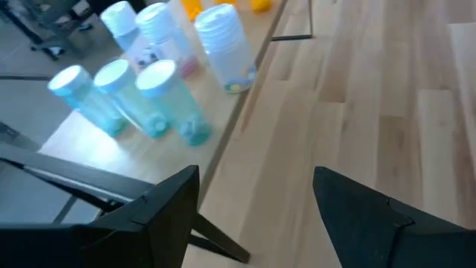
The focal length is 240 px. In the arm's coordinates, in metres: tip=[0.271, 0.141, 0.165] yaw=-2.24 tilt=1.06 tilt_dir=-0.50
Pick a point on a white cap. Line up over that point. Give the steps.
White cap: at (114, 77)
Spot straight below the gripper: (304, 263)
Error right in the picture ≈ -0.087 m
Error up in the picture ≈ 0.074 m
Picture right, in the arm's axes = (cos(yaw), sin(yaw)) = (cos(-2.24), sin(-2.24)) = (-0.620, -0.784)
Picture up, in the arm's axes = (-sin(yaw), cos(yaw)) = (0.784, -0.620)
Move = error right * picture right + error up * picture up = -0.087 * (-0.620, -0.784) + 0.074 * (0.784, -0.620) = (0.112, 0.022) m
Target = tip + move = (0.271, 0.141) + (0.112, 0.022) = (0.383, 0.163) m
Length of the move = sqrt(0.112^2 + 0.022^2) = 0.114 m
Lined up before moving (within 0.02 m)? 0.114 >= 0.02, so no
